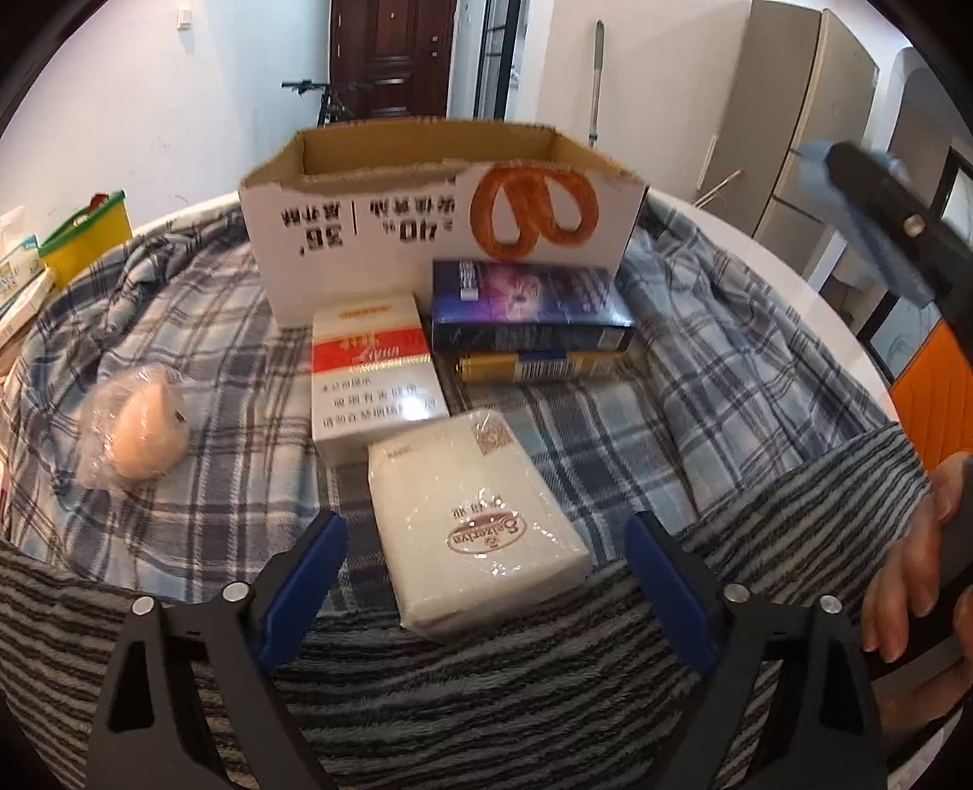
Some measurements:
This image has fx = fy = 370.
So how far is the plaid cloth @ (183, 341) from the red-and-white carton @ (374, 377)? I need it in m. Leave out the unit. 0.164
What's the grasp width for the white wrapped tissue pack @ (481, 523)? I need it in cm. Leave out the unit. 5.5
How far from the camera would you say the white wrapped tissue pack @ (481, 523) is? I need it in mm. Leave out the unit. 109
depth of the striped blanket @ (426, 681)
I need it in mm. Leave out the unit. 83
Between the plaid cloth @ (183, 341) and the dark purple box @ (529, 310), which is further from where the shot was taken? plaid cloth
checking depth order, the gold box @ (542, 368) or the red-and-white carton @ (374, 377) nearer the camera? red-and-white carton
